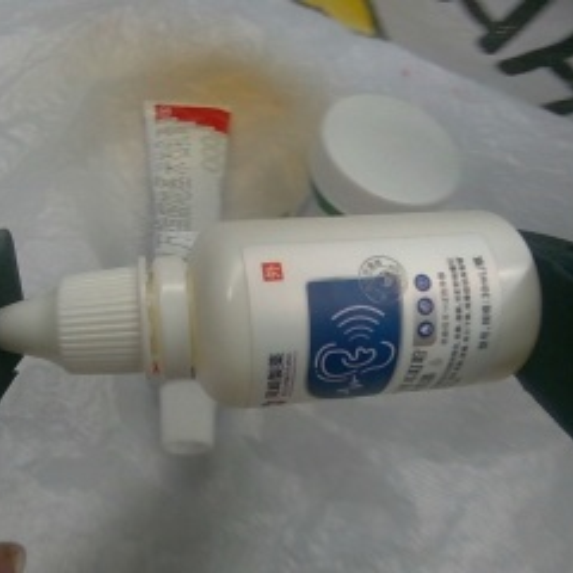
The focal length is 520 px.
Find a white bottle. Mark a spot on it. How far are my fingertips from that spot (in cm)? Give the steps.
Where the fingertips would meet: at (252, 264), depth ~ 10.8 cm
White bottle: at (340, 306), depth ~ 7.1 cm
Forward = object depth - fingertip depth = 7.1 - 10.8 = -3.7 cm
Right of the fingertips ~ 1.0 cm
Down from the fingertips ~ 0.7 cm
Total distance = sqrt(forward**2 + right**2 + down**2) = sqrt((-3.7)**2 + 1.0**2 + 0.7**2) = 3.9 cm
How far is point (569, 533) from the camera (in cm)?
14.8
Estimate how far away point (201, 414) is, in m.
0.131
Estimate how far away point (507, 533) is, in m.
0.145
